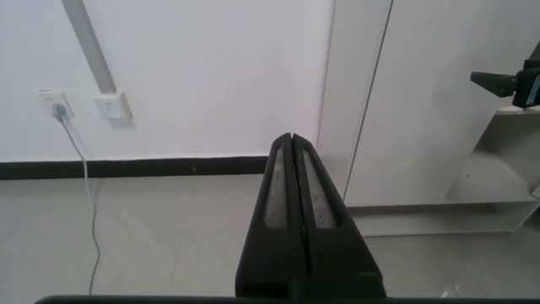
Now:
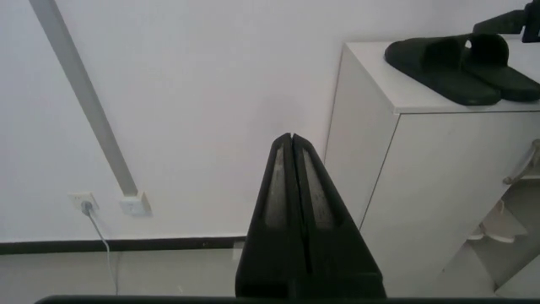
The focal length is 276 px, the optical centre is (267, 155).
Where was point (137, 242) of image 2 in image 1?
[119, 165]
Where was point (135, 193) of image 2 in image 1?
[113, 91]
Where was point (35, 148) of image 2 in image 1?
out of view
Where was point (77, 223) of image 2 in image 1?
[51, 138]
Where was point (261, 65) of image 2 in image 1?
out of view
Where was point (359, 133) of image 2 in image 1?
out of view
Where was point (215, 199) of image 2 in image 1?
[205, 103]
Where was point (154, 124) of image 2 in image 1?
out of view
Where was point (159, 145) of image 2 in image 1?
[137, 19]
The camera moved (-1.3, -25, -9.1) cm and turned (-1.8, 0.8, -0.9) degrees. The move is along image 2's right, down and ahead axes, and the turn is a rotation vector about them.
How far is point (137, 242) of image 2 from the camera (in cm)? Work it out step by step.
Same point in image 1: (119, 165)
Lens distortion: small
Corrected for the turn = (119, 165) rotated by (1.8, -0.8, 0.9) degrees = (114, 154)
Disparity in y = 154 − 242 = -88 px
Pixels from centre = 154 − 155 = -1 px
Depth = (focal length × move down − pixels from centre × move ahead) / disparity = (276 × (-25) − (-1) × (-9.1)) / (-88) = (-6900 − 9.1) / (-88) = -6909.1 / (-88) = 78.5 cm
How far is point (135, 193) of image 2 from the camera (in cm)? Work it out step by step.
Same point in image 1: (113, 91)
Lens distortion: small
Corrected for the turn = (113, 91) rotated by (1.8, -0.8, 0.9) degrees = (108, 79)
Disparity in y = 79 − 193 = -114 px
Pixels from centre = 79 − 155 = -76 px
Depth = (focal length × move down − pixels from centre × move ahead) / disparity = (276 × (-25) − (-76) × (-9.1)) / (-114) = (-6900 − 691.6) / (-114) = -7591.6 / (-114) = 66.6 cm
